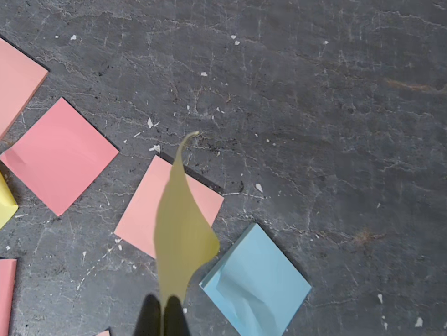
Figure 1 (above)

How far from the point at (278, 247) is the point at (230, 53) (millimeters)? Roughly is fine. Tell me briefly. Around 194 millimetres, point to point.
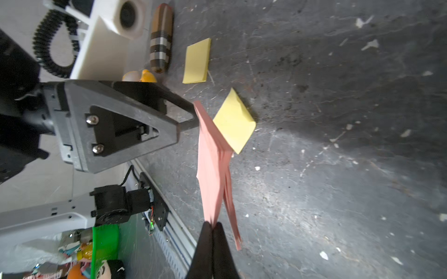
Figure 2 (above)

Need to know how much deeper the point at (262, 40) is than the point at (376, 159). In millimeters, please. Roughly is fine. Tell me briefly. It's 85 millimetres deeper.
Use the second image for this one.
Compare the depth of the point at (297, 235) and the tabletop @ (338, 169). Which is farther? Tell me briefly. The point at (297, 235) is farther.
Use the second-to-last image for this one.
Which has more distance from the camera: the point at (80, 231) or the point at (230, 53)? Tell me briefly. The point at (230, 53) is deeper.
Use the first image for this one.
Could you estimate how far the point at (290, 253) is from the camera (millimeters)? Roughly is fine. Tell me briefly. 337 millimetres or so.
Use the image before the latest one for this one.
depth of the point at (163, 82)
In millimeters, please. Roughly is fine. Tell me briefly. Depth: 301 millimetres.
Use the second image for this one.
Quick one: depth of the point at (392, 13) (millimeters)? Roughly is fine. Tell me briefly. 139 millimetres, roughly.
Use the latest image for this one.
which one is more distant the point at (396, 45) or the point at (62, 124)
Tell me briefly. The point at (396, 45) is further.
